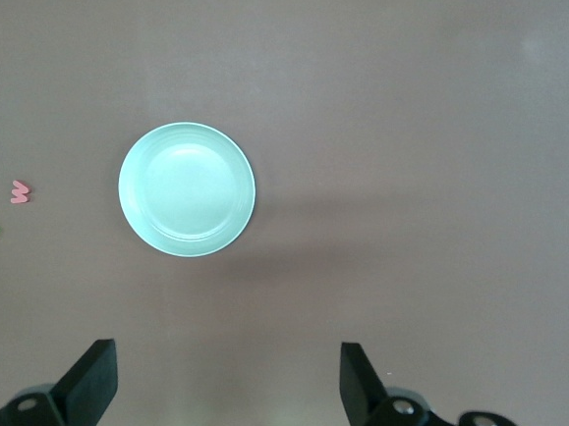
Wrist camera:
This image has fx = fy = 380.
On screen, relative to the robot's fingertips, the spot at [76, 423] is lower.
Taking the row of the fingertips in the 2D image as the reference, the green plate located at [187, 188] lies above it.
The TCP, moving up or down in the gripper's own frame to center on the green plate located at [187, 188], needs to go 46 mm up.
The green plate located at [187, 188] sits 430 mm from the gripper's fingertips.
